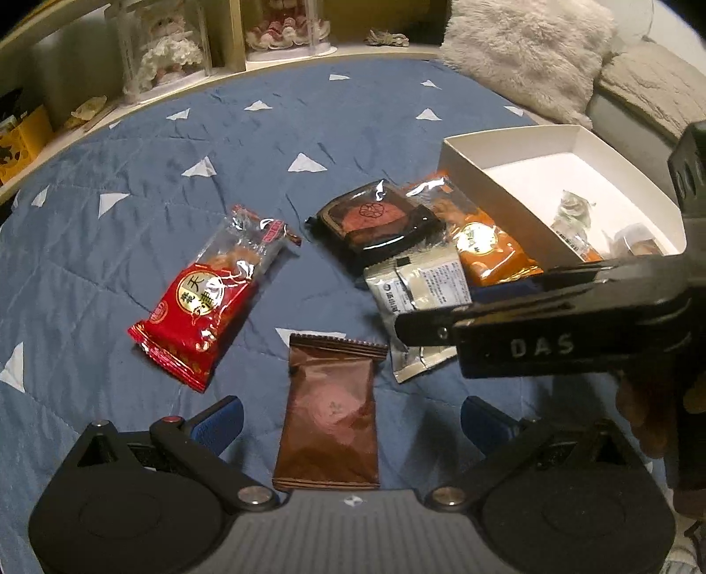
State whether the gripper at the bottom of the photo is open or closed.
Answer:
It is open.
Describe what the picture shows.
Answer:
Several wrapped snacks lie on a blue quilted cloth with white triangles beside an open white box, with a black gripper in the foreground and another black device labelled DAS reaching in from the right.
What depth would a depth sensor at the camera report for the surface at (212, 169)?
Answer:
roughly 27.7cm
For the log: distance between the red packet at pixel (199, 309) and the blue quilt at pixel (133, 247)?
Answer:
roughly 11.0cm
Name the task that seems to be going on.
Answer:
Sorting packaged snacks, probably into or out of a box.
